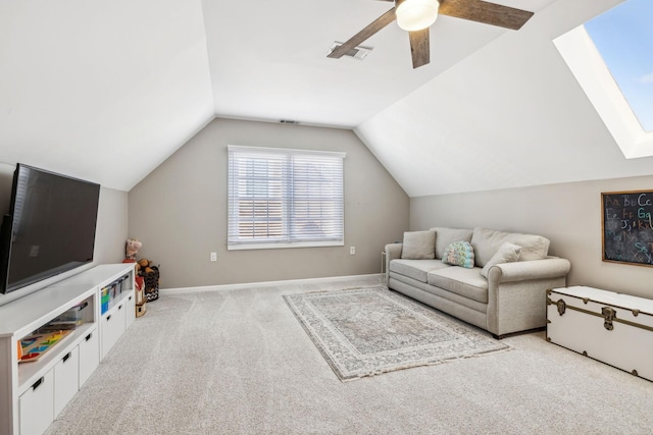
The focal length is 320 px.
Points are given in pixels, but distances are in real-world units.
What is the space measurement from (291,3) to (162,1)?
0.82m

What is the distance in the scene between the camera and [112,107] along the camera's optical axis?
2338mm

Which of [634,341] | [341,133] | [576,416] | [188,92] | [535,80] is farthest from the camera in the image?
[341,133]

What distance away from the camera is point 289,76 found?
3.36 metres

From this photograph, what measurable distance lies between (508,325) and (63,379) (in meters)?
3.30

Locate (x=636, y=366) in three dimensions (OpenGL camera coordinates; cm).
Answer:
(212, -102, -221)

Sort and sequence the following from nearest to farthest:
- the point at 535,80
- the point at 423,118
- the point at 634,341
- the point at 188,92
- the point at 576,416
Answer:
the point at 576,416
the point at 634,341
the point at 535,80
the point at 188,92
the point at 423,118

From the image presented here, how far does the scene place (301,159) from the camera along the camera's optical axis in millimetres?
5074

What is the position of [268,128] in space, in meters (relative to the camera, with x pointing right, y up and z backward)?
(-0.88, 1.35, -4.91)

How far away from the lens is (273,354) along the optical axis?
261 cm

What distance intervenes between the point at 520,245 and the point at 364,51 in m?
2.41

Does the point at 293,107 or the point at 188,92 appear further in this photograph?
the point at 293,107

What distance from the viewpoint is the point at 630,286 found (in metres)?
2.71

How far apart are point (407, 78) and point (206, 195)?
3.08m

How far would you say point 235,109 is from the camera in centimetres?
437

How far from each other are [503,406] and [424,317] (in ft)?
5.10

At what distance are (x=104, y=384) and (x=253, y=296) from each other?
221 cm

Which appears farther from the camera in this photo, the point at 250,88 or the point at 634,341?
the point at 250,88

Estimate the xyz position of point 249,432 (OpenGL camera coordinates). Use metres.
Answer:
(-0.40, -1.12, -1.68)

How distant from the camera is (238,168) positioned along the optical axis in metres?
4.75

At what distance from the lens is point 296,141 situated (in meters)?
5.03

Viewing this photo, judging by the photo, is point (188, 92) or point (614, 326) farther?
point (188, 92)

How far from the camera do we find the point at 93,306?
2416mm
